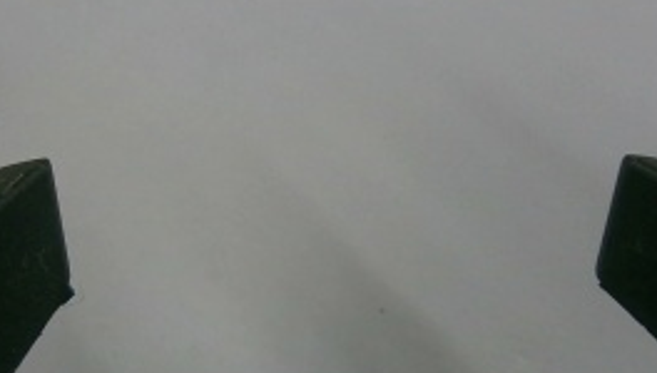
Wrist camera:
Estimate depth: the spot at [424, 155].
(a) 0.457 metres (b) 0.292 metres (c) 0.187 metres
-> (c) 0.187 metres
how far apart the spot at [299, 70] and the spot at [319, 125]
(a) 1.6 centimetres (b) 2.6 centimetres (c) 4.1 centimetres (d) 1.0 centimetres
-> (b) 2.6 centimetres
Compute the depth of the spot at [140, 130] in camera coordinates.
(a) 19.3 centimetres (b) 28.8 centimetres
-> (a) 19.3 centimetres
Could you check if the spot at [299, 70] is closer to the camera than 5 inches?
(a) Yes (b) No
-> (b) No
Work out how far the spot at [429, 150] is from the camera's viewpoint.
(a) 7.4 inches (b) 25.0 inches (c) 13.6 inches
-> (a) 7.4 inches
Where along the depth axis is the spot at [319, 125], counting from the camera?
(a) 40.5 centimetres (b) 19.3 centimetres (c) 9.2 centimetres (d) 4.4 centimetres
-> (b) 19.3 centimetres
